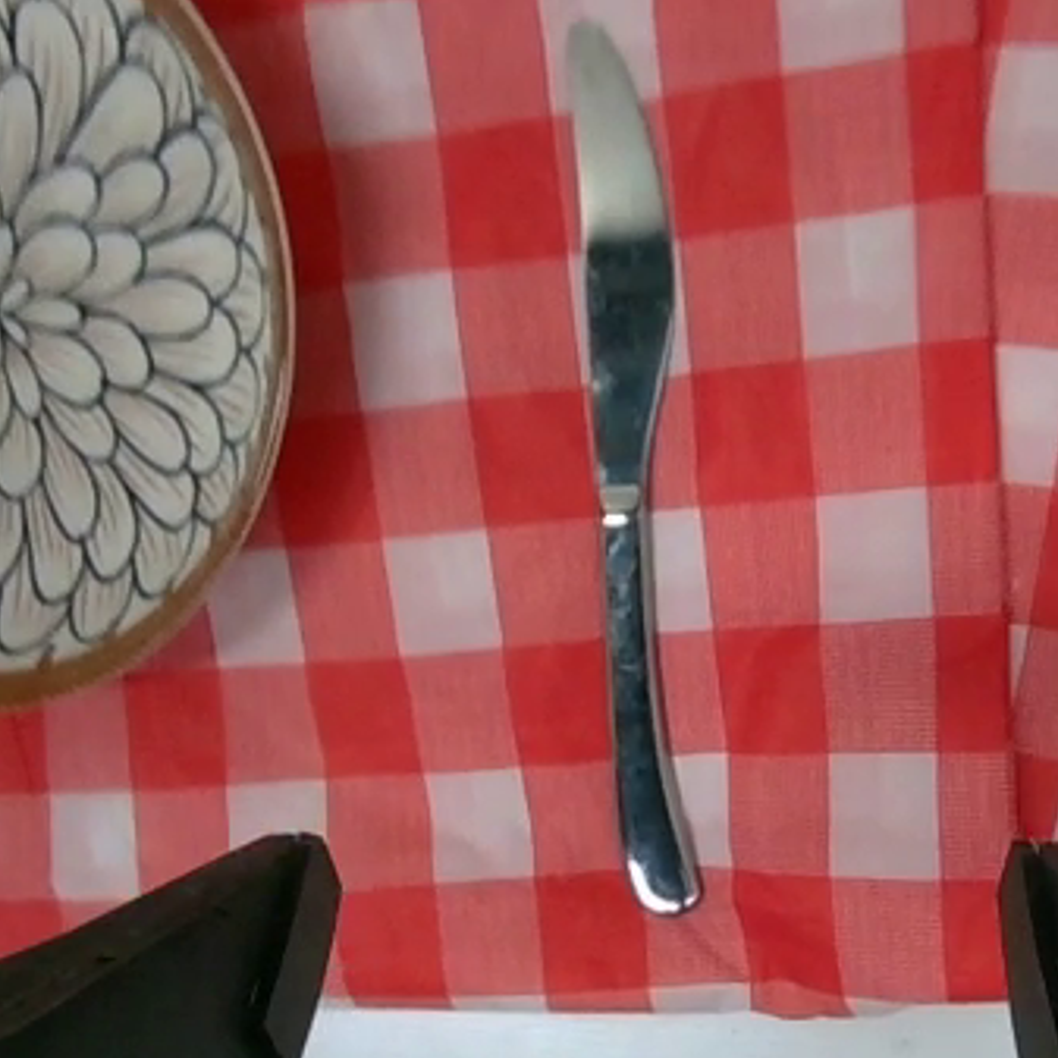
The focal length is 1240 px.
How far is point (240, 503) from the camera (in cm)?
29.9
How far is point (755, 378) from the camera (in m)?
0.299
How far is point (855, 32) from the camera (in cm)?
27.8
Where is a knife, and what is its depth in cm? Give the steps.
Position in the image: (629, 246)
Opposite edges: (614, 46), (669, 911)
Apparent span = sqrt((669 - 614)**2 + (911 - 46)**2) = 867 px
Actual span ~ 21.4 cm
Distance = focal length * actual span / apparent span = 1240 * 21.4 / 867 = 30.6 cm
